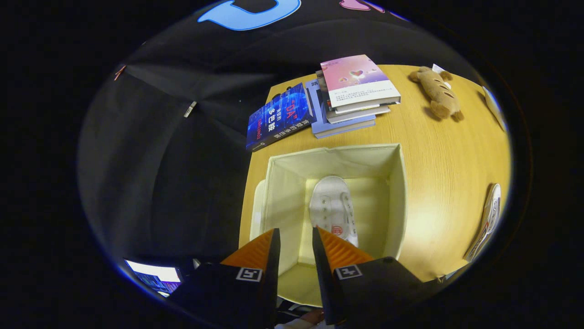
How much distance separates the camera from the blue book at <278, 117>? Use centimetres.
Around 43.8 cm.
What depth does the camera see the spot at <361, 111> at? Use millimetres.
Depth: 298 mm.
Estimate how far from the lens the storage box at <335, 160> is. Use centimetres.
It's roughly 22.7 cm from the lens.
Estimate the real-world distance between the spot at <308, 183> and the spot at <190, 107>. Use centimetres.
roughly 86.8 cm
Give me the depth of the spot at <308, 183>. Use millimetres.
Depth: 363 mm.
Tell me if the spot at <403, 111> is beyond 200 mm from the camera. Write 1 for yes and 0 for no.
1
